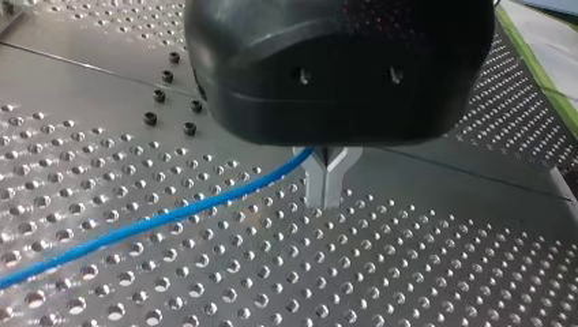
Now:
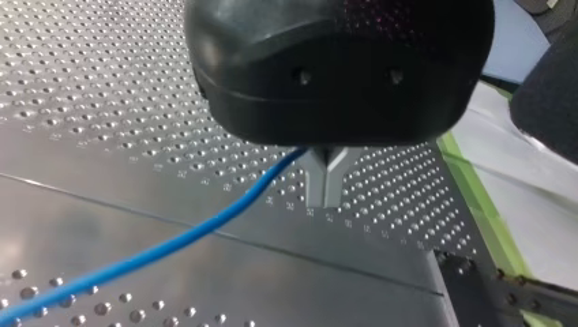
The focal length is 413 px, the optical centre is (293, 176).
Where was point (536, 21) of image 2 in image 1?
out of view
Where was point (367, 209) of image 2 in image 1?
[498, 135]
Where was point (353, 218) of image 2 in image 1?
[490, 142]
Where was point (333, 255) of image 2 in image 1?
[485, 170]
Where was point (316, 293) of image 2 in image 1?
[484, 197]
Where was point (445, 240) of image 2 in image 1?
[561, 159]
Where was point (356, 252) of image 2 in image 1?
[501, 168]
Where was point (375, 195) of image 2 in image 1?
[500, 124]
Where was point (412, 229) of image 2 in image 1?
[535, 151]
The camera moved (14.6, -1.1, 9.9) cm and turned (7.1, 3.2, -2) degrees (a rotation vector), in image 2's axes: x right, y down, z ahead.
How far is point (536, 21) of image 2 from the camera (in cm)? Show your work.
Match in image 1: out of view, so can't triangulate
Depth ≈ 127.8 cm
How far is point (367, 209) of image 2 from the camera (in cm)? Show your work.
Match in image 1: (498, 135)
Lens distortion: small
Without the rotation = (498, 135) rotated by (-7.1, -3.2, 2) degrees = (470, 193)
Shift in x = 470 - 367 = 103 px
Pixels from centre = 470 - 293 = 177 px
Depth = (focal length * move right - pixels from centre * move ahead) / shift = (413 * 14.6 - 177 * 9.9) / 103 = (6029.8 - 1752.3) / 103 = 4277.5 / 103 = 41.5 cm
